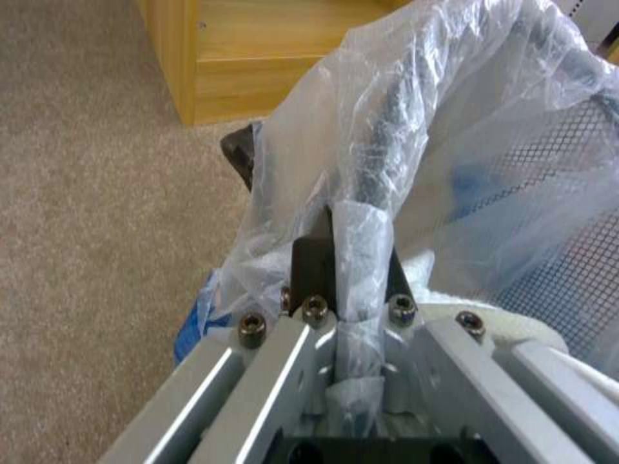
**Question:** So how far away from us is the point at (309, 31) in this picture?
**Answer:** Somewhere near 67 cm.

